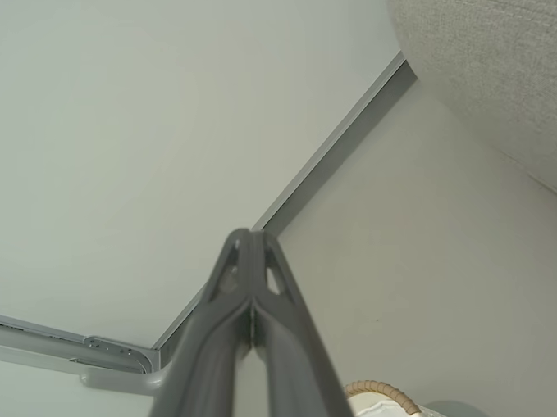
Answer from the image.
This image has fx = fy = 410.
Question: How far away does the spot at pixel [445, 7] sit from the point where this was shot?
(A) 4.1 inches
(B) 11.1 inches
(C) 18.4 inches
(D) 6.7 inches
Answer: B

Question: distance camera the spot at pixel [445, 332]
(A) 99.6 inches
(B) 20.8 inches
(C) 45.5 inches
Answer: B

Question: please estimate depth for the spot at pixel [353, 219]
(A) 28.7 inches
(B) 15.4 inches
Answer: A

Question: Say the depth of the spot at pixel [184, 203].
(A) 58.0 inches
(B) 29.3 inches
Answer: B

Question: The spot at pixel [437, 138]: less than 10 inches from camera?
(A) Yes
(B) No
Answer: B

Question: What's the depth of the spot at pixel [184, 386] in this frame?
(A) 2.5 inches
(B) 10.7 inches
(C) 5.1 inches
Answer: A

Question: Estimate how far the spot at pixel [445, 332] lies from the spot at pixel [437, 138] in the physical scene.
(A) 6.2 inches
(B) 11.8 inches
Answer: B

